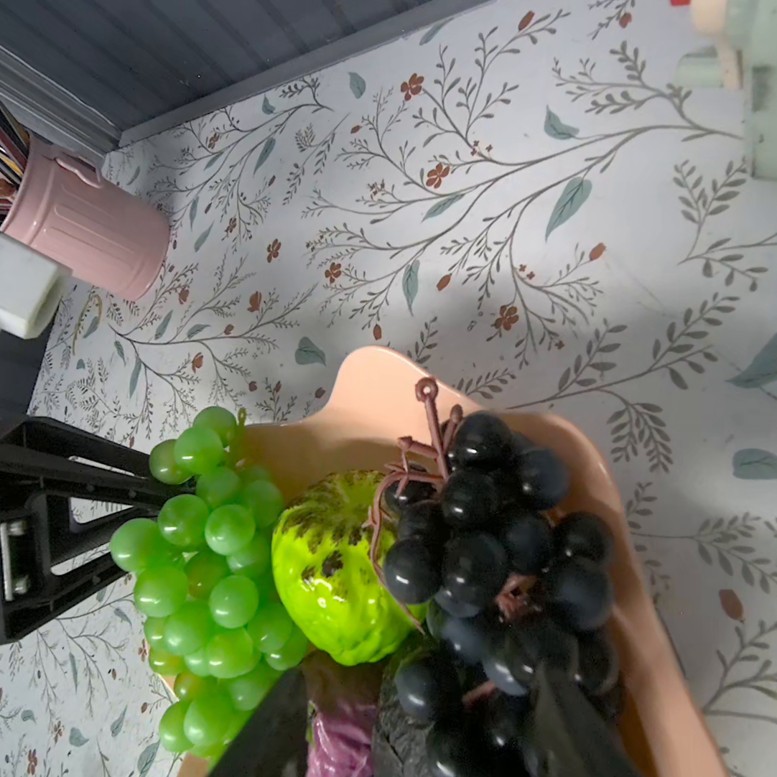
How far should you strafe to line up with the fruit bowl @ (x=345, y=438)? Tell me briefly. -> 1.5 inches to the left, roughly.
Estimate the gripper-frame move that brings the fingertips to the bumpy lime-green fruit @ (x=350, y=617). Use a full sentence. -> It's 1.1 inches to the left, 1.7 inches down and 2.3 inches forward in the gripper's frame.
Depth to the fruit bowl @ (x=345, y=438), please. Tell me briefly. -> I'd estimate 8.6 inches.
